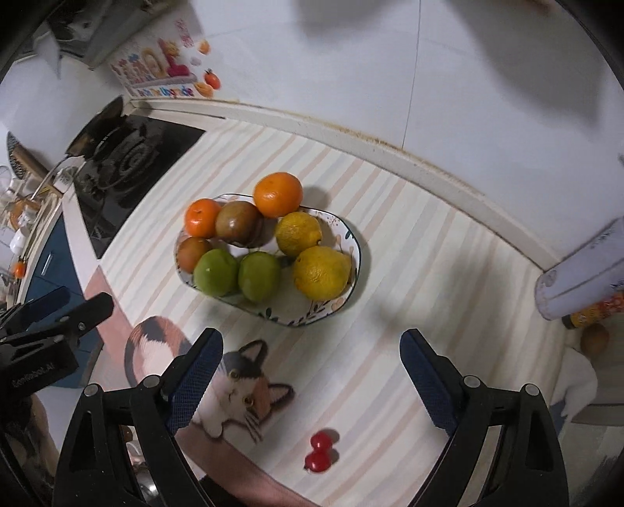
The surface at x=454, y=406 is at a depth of 6.0 cm.
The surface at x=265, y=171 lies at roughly 39.8 cm from the camera.
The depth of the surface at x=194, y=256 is 29.1 cm.
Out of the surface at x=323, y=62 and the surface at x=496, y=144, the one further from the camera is the surface at x=323, y=62.
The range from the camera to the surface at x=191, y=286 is 30.7 cm.
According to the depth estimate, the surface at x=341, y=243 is 30.9 cm from the camera.
